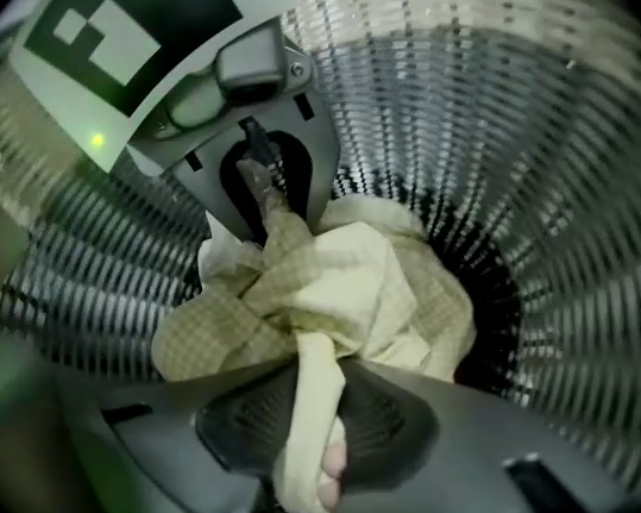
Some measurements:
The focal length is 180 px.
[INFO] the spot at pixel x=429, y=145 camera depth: 158 millimetres
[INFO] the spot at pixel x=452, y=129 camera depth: 126 millimetres
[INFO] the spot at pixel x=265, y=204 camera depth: 136 millimetres
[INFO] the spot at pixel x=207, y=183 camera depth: 96 millimetres
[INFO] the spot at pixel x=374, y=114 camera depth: 168 millimetres
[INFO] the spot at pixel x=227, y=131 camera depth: 79 millimetres
